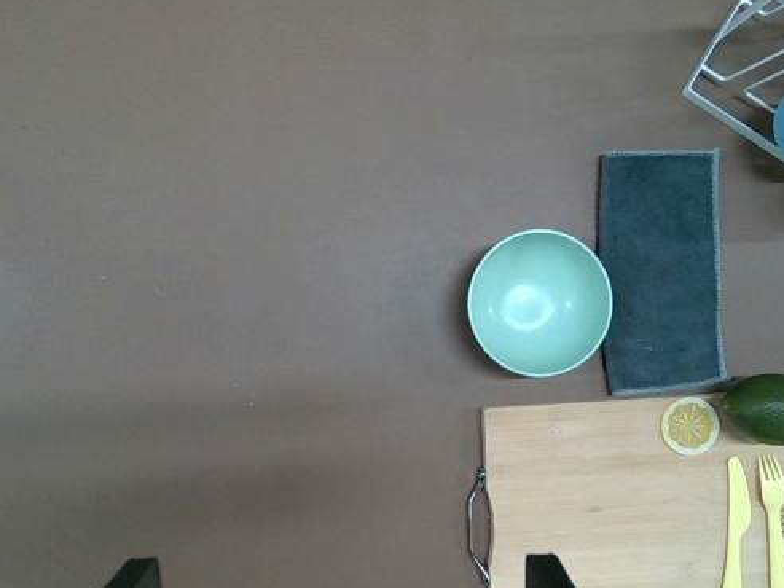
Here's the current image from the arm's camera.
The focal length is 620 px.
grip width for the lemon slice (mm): 58
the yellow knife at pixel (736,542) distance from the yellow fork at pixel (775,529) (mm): 41
